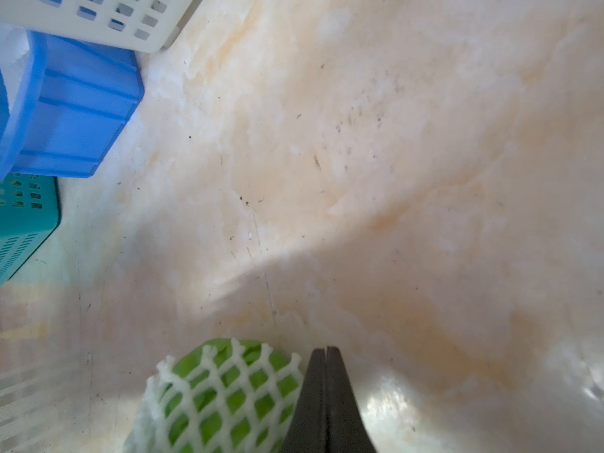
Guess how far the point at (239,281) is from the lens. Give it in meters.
about 0.151 meters
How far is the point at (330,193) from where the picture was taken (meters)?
about 0.118 meters
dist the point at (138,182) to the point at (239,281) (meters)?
about 0.131 meters
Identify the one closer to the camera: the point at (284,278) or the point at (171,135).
the point at (284,278)
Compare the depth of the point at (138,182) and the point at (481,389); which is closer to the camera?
the point at (481,389)
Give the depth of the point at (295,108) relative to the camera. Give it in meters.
about 0.128 meters
